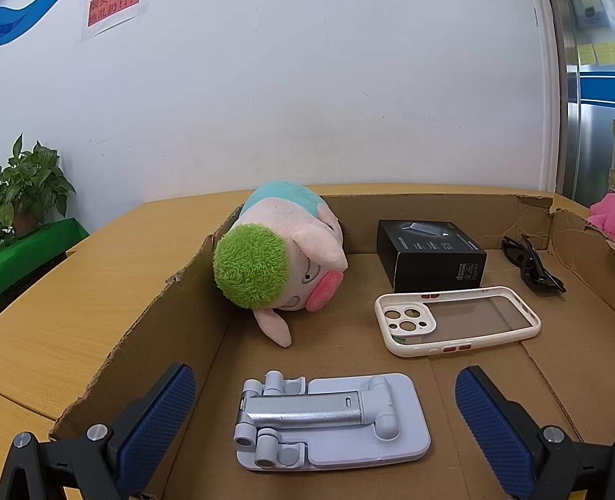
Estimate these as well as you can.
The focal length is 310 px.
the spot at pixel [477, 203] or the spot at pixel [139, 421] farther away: spot at pixel [477, 203]
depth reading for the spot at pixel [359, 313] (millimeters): 275
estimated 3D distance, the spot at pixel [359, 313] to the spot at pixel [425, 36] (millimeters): 830
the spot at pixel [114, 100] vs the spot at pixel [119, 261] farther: spot at pixel [114, 100]
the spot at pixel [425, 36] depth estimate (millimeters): 683
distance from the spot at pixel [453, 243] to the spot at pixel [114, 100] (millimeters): 1043
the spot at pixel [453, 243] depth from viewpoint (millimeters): 305
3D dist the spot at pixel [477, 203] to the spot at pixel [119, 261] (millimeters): 557
